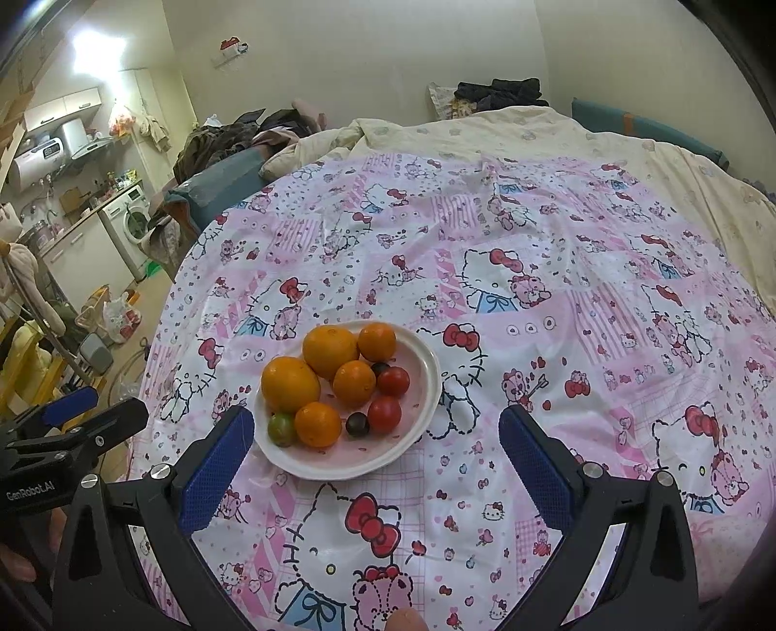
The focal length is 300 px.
Camera-to-plate located at (348,458) range? Reply in plain English. -> The depth is 9.8 inches.
For a 0.6 inches opening, is the red tomato located at (383,415) narrow enough? Answer yes or no. -> no
how far away is the red tomato located at (383,415) from the camera in this shot
Reply in plain English. -> It's roughly 10.1 inches from the lens.
